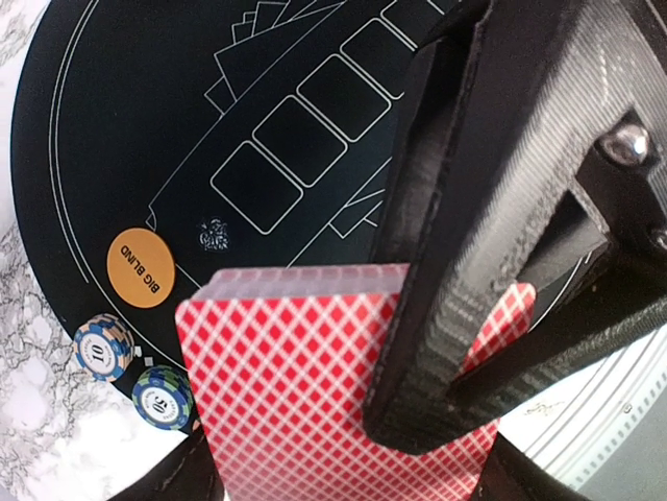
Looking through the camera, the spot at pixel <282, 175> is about 0.189 m away.
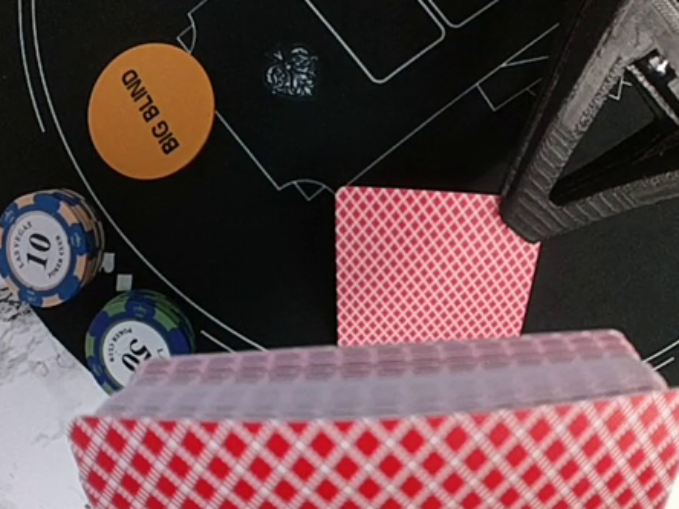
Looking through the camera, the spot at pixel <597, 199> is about 0.131 m away.
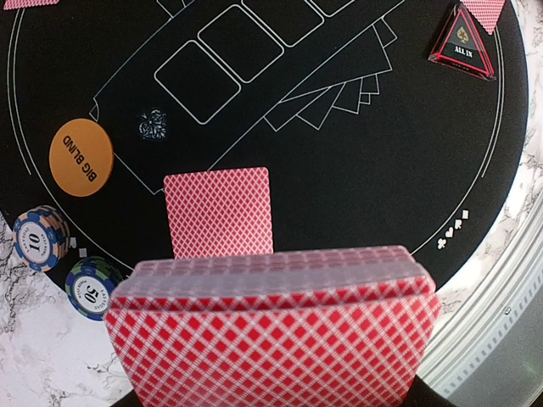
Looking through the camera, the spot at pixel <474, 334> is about 0.241 m away.
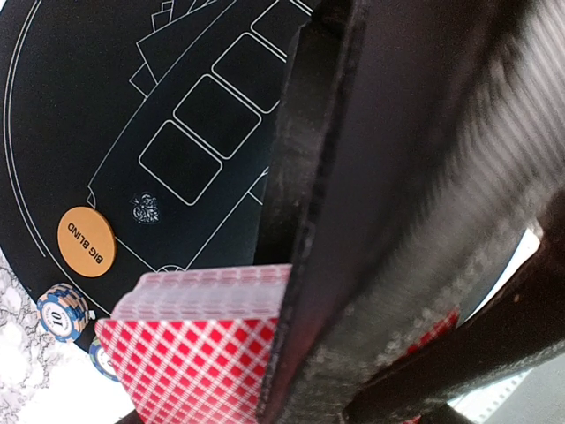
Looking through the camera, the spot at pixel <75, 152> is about 0.160 m away.
